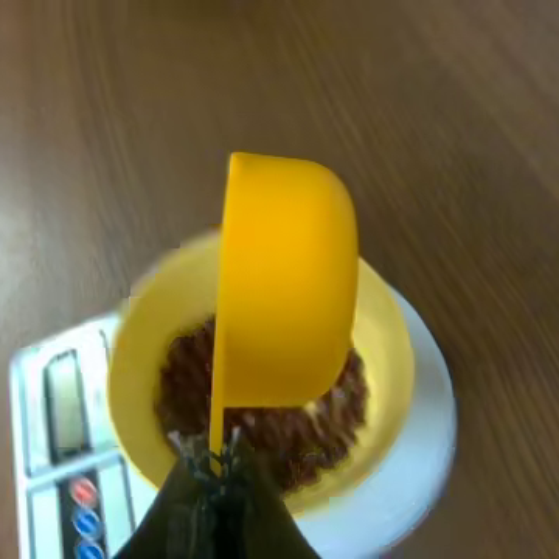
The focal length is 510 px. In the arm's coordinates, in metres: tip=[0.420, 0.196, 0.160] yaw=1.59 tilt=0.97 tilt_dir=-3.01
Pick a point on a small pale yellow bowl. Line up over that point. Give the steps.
Small pale yellow bowl: pixel (173, 300)
Spot straight below the gripper: (282, 531)
Offset right in the picture ≈ -0.041 m
Offset up in the picture ≈ 0.091 m
Picture right, in the arm's axes = (cos(yaw), sin(yaw)) = (cos(1.59), sin(1.59)) = (-0.019, 1.000)
Picture up, in the arm's axes = (-sin(yaw), cos(yaw)) = (-1.000, -0.019)
Move = offset right × picture right + offset up × picture up = -0.041 × (-0.019, 1.000) + 0.091 × (-1.000, -0.019) = (-0.090, -0.043) m
Goal = tip + move = (0.420, 0.196) + (-0.090, -0.043) = (0.330, 0.153) m
Distance to move = √((-0.090)² + (-0.043)²) = 0.100 m
Lined up before moving (within 0.02 m)? 0.100 ≥ 0.02, so no
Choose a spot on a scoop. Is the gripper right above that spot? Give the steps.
Scoop: pixel (286, 297)
Spot straight below the gripper: (282, 531)
Offset right in the picture ≈ 0.014 m
Offset up in the picture ≈ 0.030 m
Picture right, in the arm's axes = (cos(yaw), sin(yaw)) = (cos(1.59), sin(1.59)) = (-0.019, 1.000)
Picture up, in the arm's axes = (-sin(yaw), cos(yaw)) = (-1.000, -0.019)
Move = offset right × picture right + offset up × picture up = 0.014 × (-0.019, 1.000) + 0.030 × (-1.000, -0.019) = (-0.030, 0.013) m
Goal = tip + move = (0.420, 0.196) + (-0.030, 0.013) = (0.390, 0.209) m
Distance to move = √((-0.030)² + 0.013²) = 0.033 m
Lined up (within 0.02 m)? 0.033 ≥ 0.02, so no
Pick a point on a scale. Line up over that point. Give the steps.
Scale: pixel (83, 491)
Spot straight below the gripper: (282, 531)
Offset right in the picture ≈ -0.096 m
Offset up in the picture ≈ 0.017 m
Picture right, in the arm's axes = (cos(yaw), sin(yaw)) = (cos(1.59), sin(1.59)) = (-0.019, 1.000)
Picture up, in the arm's axes = (-sin(yaw), cos(yaw)) = (-1.000, -0.019)
Move = offset right × picture right + offset up × picture up = -0.096 × (-0.019, 1.000) + 0.017 × (-1.000, -0.019) = (-0.015, -0.096) m
Goal = tip + move = (0.420, 0.196) + (-0.015, -0.096) = (0.405, 0.100) m
Distance to move = √((-0.015)² + (-0.096)²) = 0.097 m
Lined up before moving (within 0.02 m)? 0.097 ≥ 0.02, so no
